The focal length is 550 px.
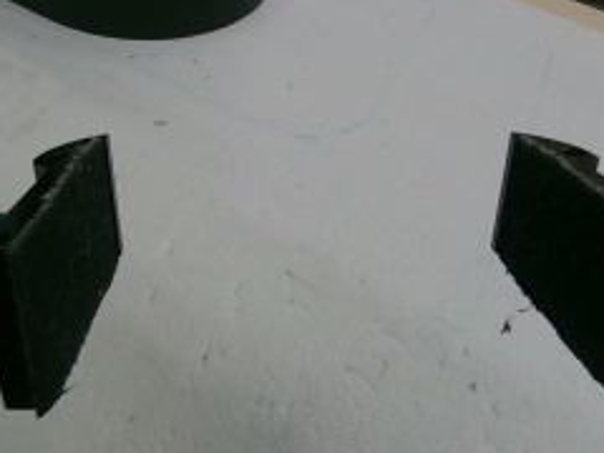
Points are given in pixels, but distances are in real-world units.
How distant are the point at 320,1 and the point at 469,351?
8.52 inches

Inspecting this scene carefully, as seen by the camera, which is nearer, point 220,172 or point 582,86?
point 220,172

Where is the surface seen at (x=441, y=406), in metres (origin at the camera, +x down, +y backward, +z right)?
(0.056, -0.177, 0.043)

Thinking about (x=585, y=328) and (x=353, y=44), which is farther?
(x=353, y=44)

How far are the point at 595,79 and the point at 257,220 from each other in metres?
0.220

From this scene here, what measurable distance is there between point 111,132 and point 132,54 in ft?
0.182

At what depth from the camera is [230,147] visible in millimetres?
229

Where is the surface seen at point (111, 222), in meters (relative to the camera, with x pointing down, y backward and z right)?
(-0.001, -0.107, -0.038)

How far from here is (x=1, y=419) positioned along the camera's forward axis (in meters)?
0.150

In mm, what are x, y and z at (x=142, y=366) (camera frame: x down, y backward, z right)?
(43, -167, -49)

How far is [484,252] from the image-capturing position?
8.61 inches

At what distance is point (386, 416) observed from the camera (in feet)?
0.563

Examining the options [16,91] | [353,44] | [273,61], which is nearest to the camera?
[16,91]

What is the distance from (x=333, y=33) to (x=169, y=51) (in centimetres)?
9.0

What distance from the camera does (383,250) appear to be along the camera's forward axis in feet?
0.690

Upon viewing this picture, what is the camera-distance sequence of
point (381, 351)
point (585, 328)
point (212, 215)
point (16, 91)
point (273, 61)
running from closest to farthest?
1. point (585, 328)
2. point (381, 351)
3. point (212, 215)
4. point (16, 91)
5. point (273, 61)

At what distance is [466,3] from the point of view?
13.32 inches

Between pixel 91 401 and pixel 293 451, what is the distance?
0.197ft

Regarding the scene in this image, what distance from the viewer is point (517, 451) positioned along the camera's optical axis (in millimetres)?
173

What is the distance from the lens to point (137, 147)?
220 mm

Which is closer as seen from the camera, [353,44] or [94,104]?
[94,104]

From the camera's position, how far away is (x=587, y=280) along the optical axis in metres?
0.090

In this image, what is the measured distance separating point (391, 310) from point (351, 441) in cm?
4.8
